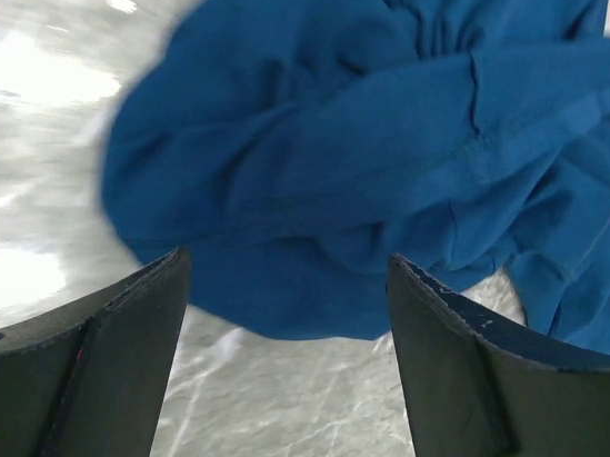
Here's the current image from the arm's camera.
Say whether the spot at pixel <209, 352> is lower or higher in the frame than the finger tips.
lower
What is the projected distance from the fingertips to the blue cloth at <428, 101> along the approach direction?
approximately 8.9 cm
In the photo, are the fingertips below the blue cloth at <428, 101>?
yes
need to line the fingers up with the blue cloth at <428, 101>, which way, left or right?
right
